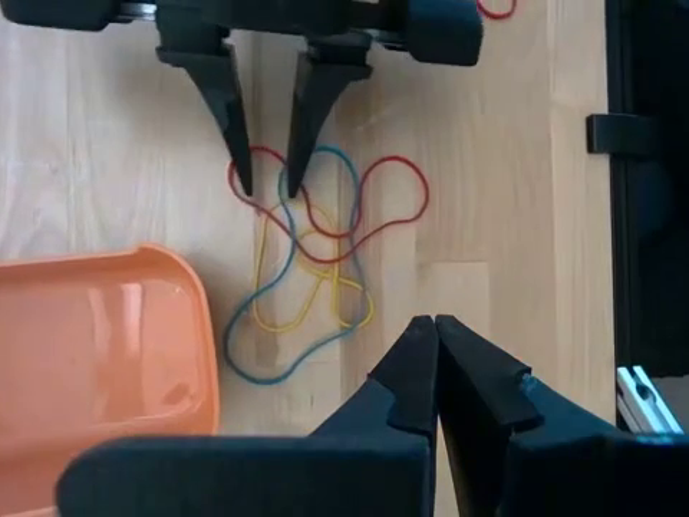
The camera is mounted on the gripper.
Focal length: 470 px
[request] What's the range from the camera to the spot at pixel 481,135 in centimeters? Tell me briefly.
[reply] In camera coordinates, the spot at pixel 481,135 has a depth of 28.6 cm.
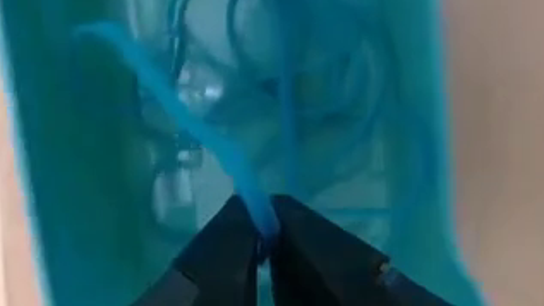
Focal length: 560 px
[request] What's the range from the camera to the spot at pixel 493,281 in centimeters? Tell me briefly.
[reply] In camera coordinates, the spot at pixel 493,281 has a depth of 19.0 cm.
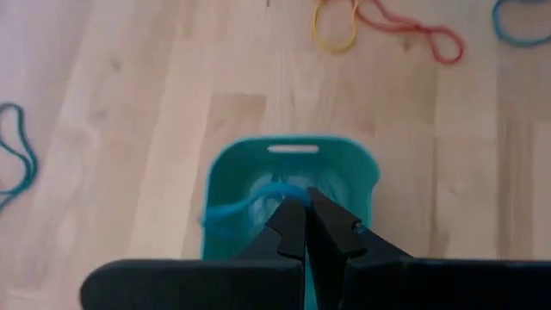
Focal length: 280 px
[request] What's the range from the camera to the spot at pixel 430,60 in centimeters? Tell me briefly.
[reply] In camera coordinates, the spot at pixel 430,60 has a depth of 23.5 cm.
